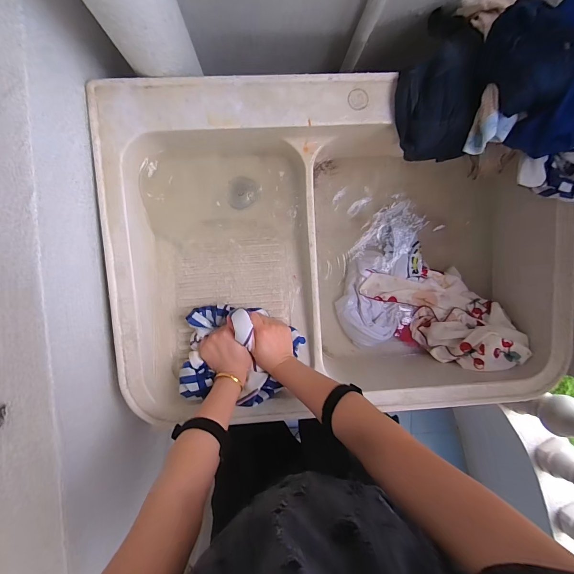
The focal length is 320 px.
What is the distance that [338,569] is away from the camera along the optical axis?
0.762ft

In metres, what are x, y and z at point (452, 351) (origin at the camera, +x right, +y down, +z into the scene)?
(0.363, 0.141, 0.697)

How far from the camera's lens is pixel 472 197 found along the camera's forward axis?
28.32 inches

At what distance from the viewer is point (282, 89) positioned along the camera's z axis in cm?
52.5

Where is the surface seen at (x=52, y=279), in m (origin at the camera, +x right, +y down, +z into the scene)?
(-0.315, -0.011, 0.426)

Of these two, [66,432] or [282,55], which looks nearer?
[66,432]

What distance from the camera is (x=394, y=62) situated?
0.63 meters

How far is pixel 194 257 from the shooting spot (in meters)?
0.64

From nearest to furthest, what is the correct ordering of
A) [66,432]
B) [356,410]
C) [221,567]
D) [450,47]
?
[221,567]
[356,410]
[66,432]
[450,47]

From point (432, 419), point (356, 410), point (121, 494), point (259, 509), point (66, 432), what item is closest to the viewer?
point (259, 509)

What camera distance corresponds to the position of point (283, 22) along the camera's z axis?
0.58m

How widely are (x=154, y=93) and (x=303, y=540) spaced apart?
629mm

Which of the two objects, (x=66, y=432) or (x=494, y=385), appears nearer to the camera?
(x=66, y=432)

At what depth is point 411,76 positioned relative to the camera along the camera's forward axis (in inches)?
19.97

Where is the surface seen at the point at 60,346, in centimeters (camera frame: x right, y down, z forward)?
(-31.2, 8.2, 43.8)

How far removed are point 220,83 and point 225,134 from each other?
0.11 m

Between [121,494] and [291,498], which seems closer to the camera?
[291,498]

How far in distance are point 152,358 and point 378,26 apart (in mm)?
737

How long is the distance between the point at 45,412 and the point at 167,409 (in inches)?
7.65

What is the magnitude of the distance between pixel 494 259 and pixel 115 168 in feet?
2.60

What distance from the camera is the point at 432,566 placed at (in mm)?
227

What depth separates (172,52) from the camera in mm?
475

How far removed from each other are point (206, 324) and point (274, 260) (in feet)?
0.61
